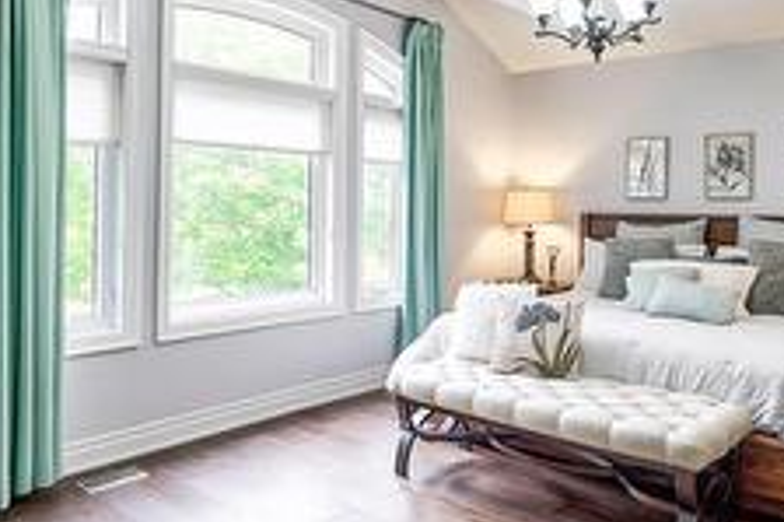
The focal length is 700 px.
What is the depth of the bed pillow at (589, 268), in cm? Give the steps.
Edge pixels: (597, 240), (585, 298)
True span ≈ 40.9 cm
Apparent span = √((597 - 585)² + (298 - 240)²) = 59 px
Depth = focal length · true span / apparent span = 700 · 40.9 / 59 = 485.3 cm
